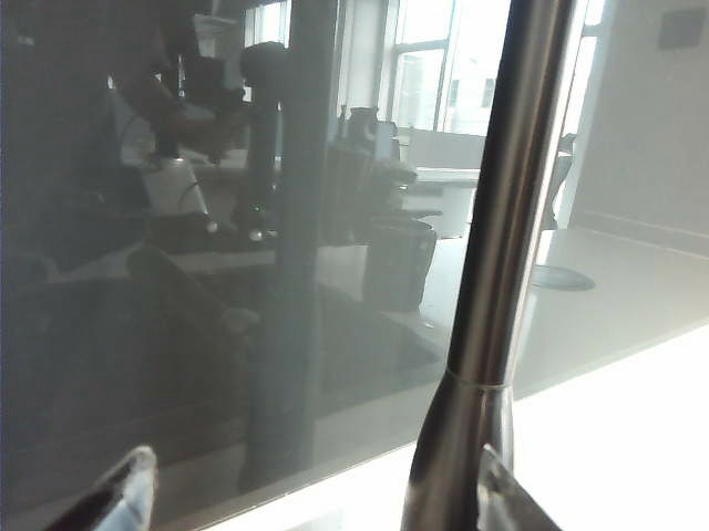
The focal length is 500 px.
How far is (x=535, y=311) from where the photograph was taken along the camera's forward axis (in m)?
0.35

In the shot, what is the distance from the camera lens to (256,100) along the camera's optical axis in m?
0.18

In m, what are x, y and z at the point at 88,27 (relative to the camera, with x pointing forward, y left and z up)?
(0.143, 0.078, 0.068)

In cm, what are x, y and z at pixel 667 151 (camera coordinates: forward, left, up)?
(40.8, -24.5, 9.4)

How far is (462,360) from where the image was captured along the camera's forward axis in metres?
0.18

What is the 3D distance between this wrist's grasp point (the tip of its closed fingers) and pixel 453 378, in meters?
0.10

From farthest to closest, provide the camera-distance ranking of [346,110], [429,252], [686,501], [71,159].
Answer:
[686,501], [429,252], [346,110], [71,159]

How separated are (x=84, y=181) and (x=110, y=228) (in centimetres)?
1.6

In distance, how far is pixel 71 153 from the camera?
0.489 ft

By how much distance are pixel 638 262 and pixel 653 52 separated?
173 mm

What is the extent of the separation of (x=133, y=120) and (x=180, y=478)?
0.14 metres

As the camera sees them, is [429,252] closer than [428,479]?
No

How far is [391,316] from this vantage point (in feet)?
0.83

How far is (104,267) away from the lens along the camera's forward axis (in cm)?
16.3

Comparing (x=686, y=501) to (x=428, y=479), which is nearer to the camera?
(x=428, y=479)

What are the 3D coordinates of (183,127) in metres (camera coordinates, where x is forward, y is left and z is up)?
(0.166, 0.059, 0.046)

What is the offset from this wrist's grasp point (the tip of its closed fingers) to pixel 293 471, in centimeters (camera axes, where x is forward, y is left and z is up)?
(14.5, 2.4, -6.0)

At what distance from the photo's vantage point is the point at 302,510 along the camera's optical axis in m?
0.23

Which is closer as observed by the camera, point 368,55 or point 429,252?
point 368,55

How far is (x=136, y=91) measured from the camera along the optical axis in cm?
15.5

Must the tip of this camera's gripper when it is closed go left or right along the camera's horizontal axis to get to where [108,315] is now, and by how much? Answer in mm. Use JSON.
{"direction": "left", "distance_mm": 76}

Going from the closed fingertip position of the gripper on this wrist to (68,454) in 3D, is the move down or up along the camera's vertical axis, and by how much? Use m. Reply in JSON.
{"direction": "down", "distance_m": 0.026}

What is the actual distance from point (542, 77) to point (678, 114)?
12.65 inches

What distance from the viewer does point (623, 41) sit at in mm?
320

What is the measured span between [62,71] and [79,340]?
83 mm

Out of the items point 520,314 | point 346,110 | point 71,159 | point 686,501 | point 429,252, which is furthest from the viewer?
point 686,501

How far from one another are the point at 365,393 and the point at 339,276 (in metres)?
0.07
